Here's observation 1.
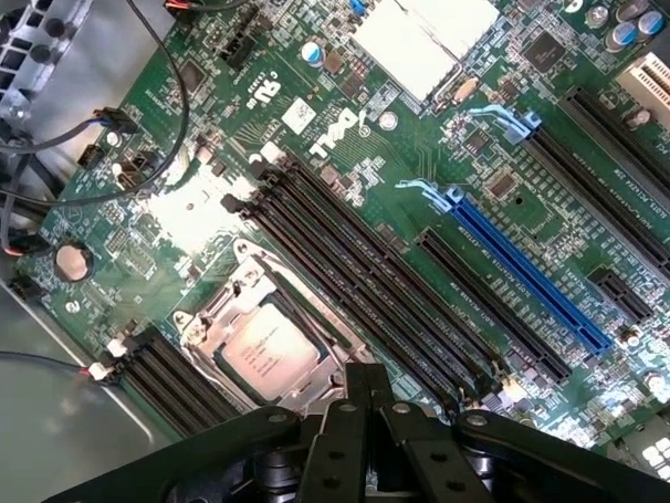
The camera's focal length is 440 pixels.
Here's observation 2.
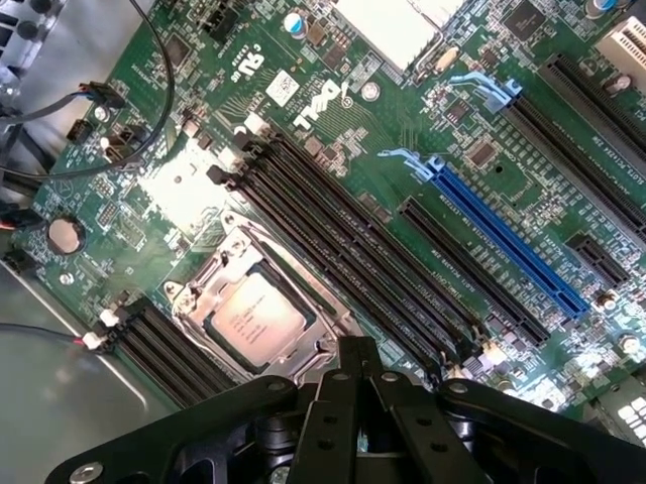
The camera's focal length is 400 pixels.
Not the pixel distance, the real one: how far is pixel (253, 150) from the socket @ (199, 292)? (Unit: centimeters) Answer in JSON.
{"result_cm": 8.5}

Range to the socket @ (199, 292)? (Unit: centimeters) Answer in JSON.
{"result_cm": 21.6}

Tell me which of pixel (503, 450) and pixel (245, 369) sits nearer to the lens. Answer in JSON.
{"result": "pixel (503, 450)"}

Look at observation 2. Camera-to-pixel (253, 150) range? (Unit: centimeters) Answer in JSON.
{"result_cm": 18.1}

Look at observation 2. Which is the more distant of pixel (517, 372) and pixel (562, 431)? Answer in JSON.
{"result": "pixel (517, 372)"}

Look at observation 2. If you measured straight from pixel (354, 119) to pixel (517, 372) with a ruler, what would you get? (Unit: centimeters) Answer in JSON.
{"result_cm": 14.6}

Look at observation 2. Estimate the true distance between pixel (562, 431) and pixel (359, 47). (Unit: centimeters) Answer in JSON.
{"result_cm": 16.2}

